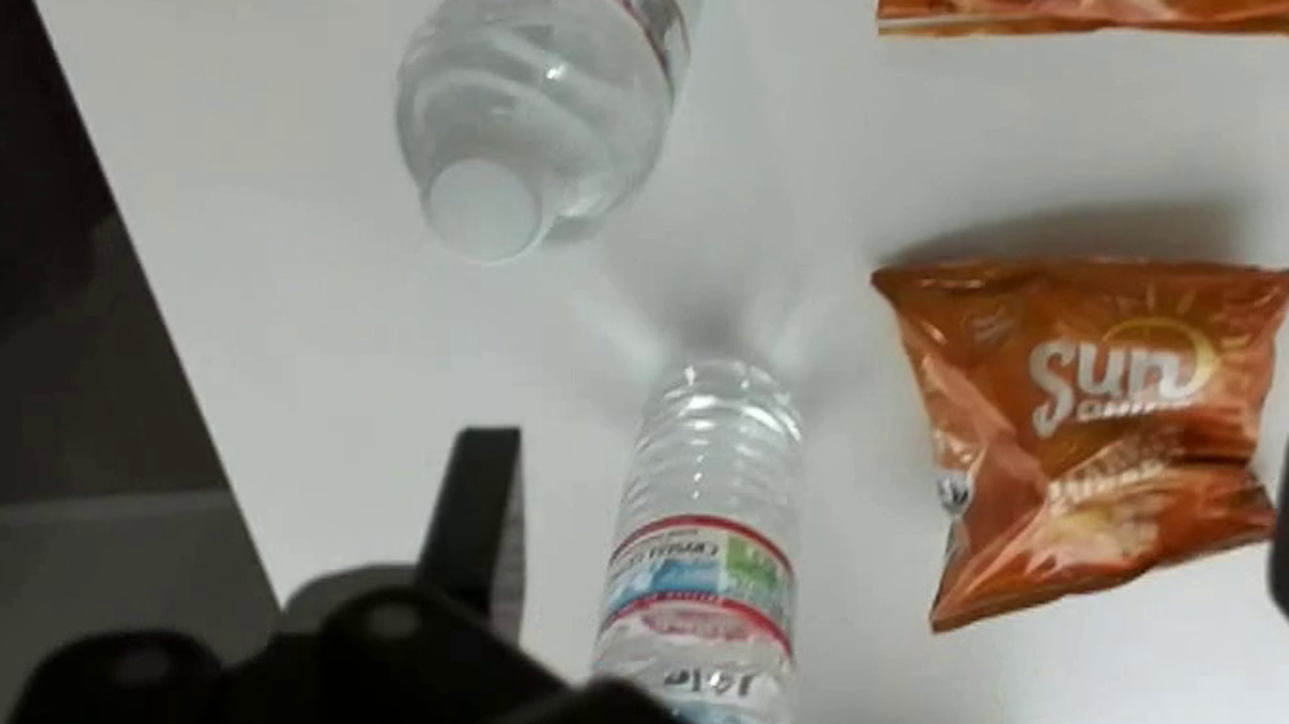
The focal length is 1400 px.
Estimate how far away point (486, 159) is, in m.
0.28
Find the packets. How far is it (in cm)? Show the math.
Position in the image: (1110, 415)
Edge pixels: (935, 447), (1267, 392)
Size in pixels = sqrt((1267 - 935)^2 + (447 - 392)^2) = 337 px
Real size: about 11.3 cm
Distance = focal length * real size / size in pixels = 1400 * 11.3 / 337 = 46.9 cm
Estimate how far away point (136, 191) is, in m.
0.52
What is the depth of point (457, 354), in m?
0.54
